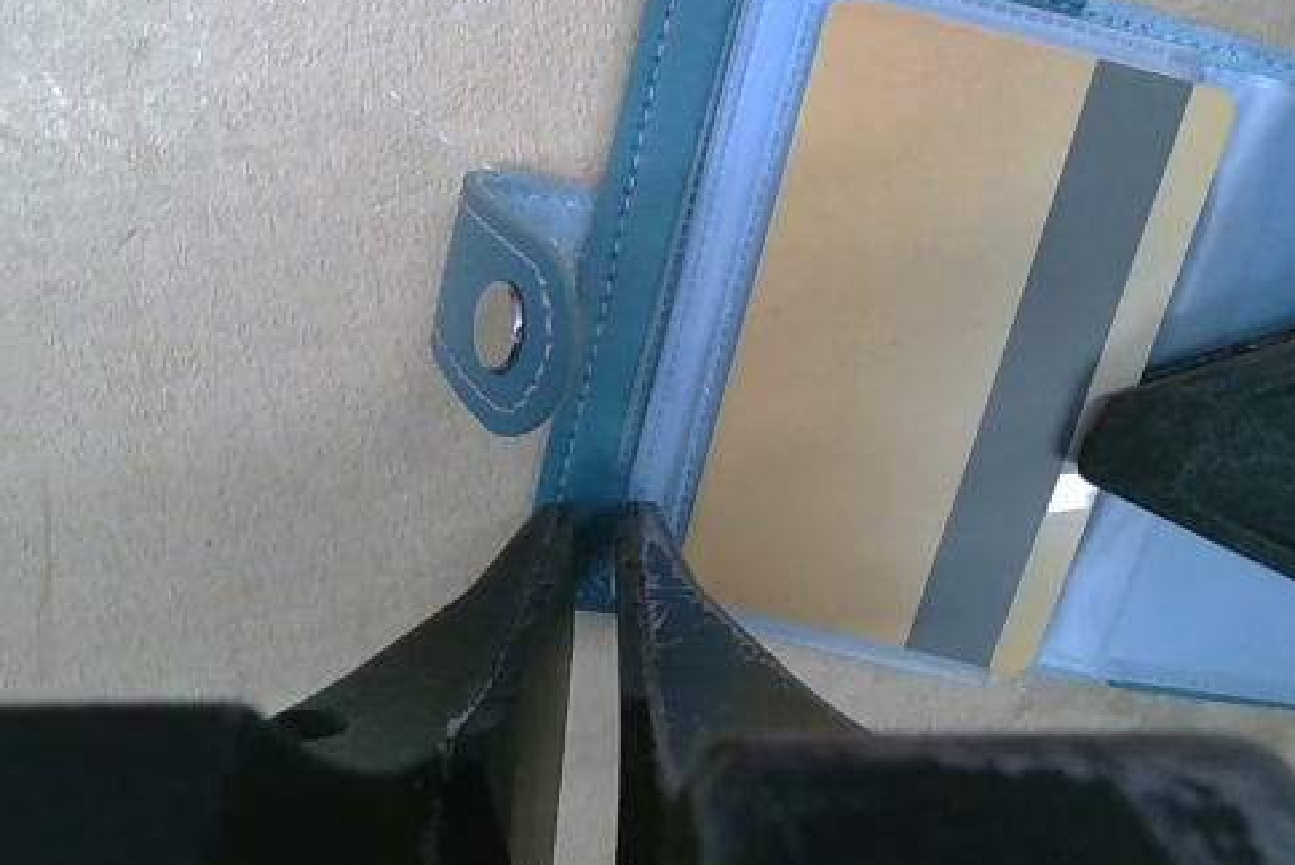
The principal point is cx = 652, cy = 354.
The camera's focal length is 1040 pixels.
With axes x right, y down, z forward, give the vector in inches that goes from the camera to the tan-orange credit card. [1.8, -0.8, 5.3]
